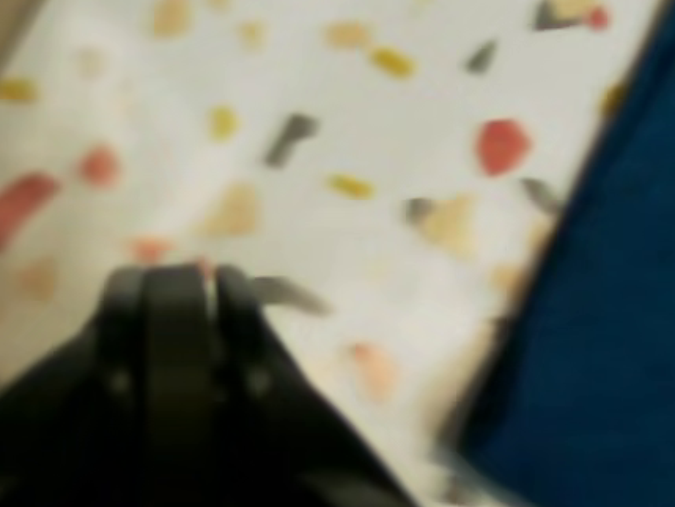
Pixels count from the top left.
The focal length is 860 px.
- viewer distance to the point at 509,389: 203 millimetres
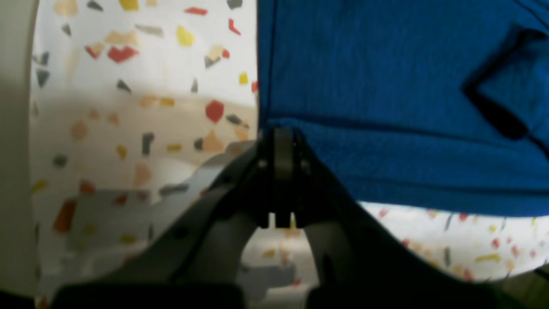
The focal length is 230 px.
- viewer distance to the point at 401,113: 186 millimetres
